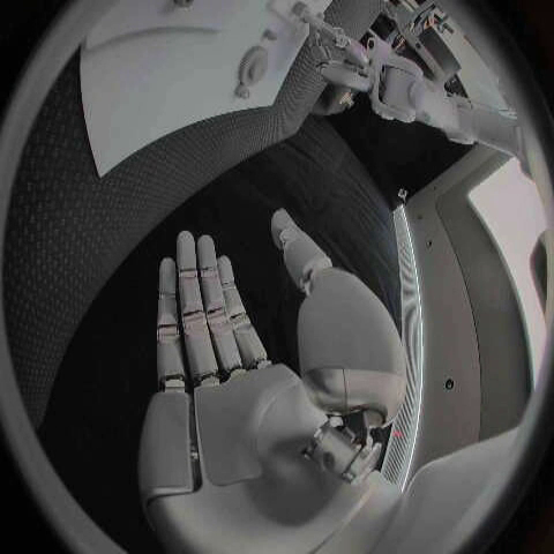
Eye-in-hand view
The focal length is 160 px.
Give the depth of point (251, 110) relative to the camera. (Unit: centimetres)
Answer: Its depth is about 27.0 cm.
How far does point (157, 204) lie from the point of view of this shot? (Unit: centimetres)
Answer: Roughly 22.4 cm.
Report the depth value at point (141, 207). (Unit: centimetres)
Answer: The depth is 18.9 cm.
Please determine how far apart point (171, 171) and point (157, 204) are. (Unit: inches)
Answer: About 2.2 in, straight-line.
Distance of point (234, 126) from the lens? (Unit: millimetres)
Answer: About 273 mm.
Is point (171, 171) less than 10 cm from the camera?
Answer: No
